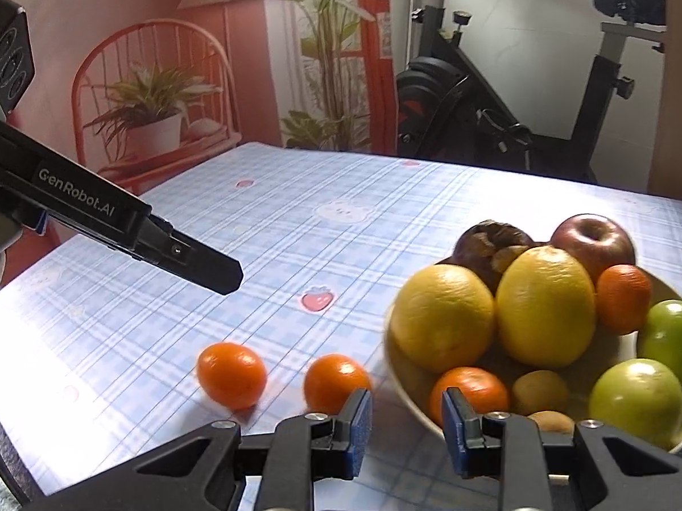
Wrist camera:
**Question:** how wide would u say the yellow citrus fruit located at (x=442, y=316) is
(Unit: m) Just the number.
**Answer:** 0.050

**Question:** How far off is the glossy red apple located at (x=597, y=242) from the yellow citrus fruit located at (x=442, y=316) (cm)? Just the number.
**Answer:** 10.4

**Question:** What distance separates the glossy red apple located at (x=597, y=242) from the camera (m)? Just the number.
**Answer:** 0.222

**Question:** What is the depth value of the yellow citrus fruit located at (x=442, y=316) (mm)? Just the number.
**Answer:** 193

